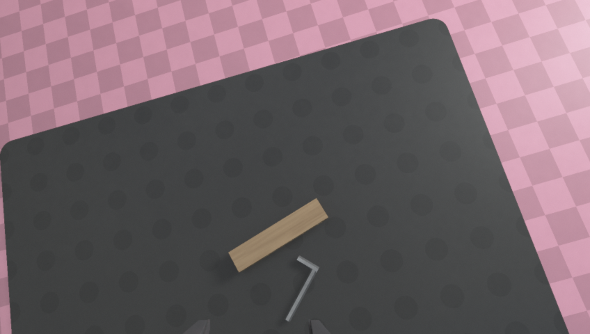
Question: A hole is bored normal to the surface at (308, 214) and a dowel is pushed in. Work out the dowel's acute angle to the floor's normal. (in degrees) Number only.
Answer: 0

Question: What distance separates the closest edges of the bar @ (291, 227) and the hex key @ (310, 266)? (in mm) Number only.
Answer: 18

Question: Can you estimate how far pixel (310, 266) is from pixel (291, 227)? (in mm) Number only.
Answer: 46

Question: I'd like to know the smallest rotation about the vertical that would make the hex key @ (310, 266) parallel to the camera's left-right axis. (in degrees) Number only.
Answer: 60

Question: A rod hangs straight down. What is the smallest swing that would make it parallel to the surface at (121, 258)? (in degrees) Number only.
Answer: 90

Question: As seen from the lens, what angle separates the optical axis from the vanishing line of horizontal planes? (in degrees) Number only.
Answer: 76

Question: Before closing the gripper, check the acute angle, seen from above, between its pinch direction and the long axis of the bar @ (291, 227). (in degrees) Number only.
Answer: 31

